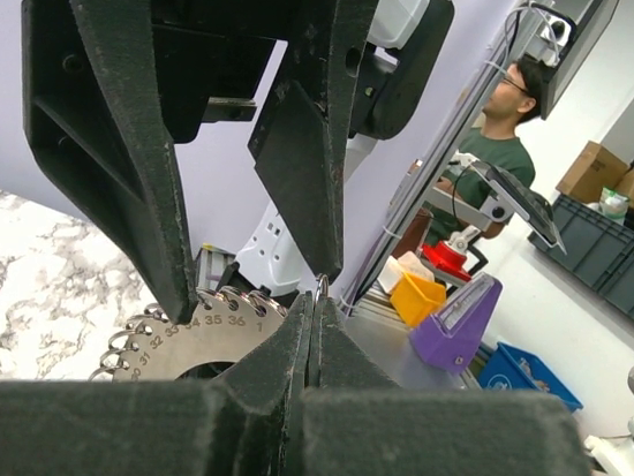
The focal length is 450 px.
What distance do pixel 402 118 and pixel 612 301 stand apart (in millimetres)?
2170

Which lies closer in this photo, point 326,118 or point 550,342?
point 326,118

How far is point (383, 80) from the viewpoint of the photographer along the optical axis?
1.293 feet

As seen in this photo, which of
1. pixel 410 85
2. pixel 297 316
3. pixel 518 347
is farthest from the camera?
pixel 518 347

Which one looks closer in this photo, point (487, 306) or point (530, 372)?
point (487, 306)

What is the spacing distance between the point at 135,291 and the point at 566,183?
2.573m

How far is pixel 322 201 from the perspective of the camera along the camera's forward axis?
16.5 cm

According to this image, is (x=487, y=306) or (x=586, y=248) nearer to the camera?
(x=487, y=306)

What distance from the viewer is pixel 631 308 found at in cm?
200.2

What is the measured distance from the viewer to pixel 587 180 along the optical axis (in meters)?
2.474

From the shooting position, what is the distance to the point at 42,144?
5.82 inches

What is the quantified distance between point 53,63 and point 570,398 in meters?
2.503

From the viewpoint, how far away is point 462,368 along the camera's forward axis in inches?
34.58

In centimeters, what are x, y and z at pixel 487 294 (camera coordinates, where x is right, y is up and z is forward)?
(32.0, -10.6, 83.3)

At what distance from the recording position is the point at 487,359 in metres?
2.356

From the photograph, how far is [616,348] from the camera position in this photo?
6.832ft

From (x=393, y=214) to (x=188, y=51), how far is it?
0.701 metres

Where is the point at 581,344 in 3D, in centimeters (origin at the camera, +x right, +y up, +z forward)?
(135.3, -54.2, 222.2)

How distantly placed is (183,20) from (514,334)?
2.763 meters

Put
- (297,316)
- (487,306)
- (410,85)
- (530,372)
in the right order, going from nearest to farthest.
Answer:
(297,316), (410,85), (487,306), (530,372)

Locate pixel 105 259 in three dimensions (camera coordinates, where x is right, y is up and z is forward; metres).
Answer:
(-0.300, -0.031, 0.651)

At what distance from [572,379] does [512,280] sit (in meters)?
0.687

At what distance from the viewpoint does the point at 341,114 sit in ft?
0.534
